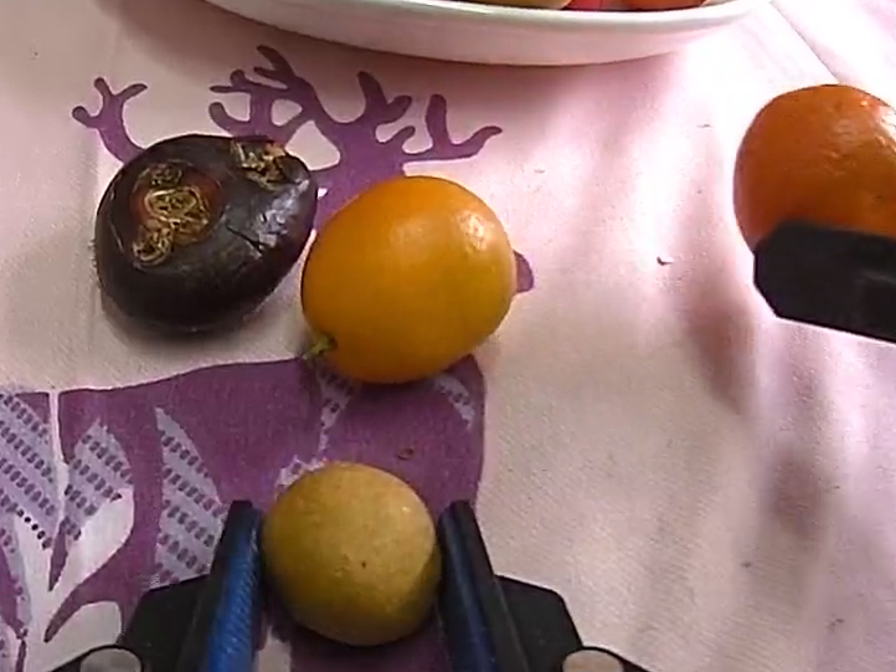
> Seen from the camera, does reaching the small yellow-brown round fruit near (350, 570) from its left put the hand between the orange near (832, 160) and the small yellow-brown round fruit near (350, 570)?
no
> Moving your eyes upward from the bottom of the picture, which do you hit first: the yellow-orange citrus near (406, 278) or the orange near (832, 160)?
the yellow-orange citrus
> To avoid crossing, the arm entering from the image's left edge should take which object, the orange near (832, 160) or the yellow-orange citrus near (406, 278)?
the yellow-orange citrus
> In a Cartesian frame with y pointing up over the image, would subtracting the y of the small yellow-brown round fruit near (350, 570) from the y of the orange near (832, 160) give a positive or negative number?
positive
